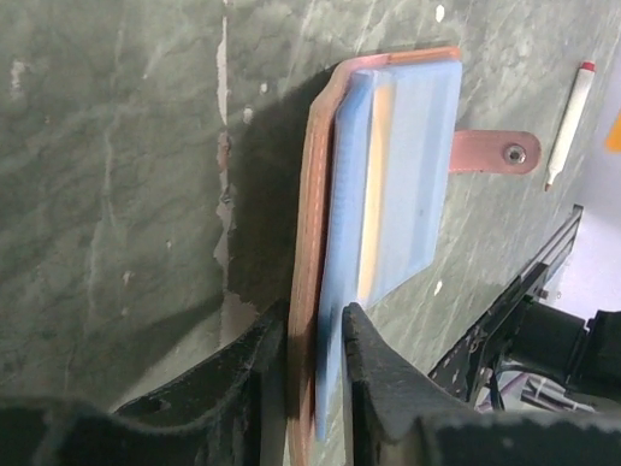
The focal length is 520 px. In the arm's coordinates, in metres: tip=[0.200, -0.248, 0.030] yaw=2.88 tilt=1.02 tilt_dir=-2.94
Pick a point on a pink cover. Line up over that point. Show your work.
Pink cover: at (313, 246)
Where the gripper would land: (316, 309)
Gap right in the picture ≈ 0.001 m
Gap up in the picture ≈ 0.019 m
Picture right, in the arm's axes = (cos(yaw), sin(yaw)) = (cos(2.88), sin(2.88)) = (-0.966, 0.259)
Picture up, in the arm's axes = (-sin(yaw), cos(yaw)) = (-0.259, -0.966)
Move = gap right * picture right + gap up * picture up = 0.001 * (-0.966, 0.259) + 0.019 * (-0.259, -0.966) = (-0.006, -0.018) m
Goal = tip + move = (0.200, -0.248) + (-0.006, -0.018) = (0.194, -0.266) m
Length of the move = sqrt((-0.006)^2 + (-0.018)^2) = 0.019 m
Lined up already (within 0.02 m)? 0.019 < 0.02, so yes
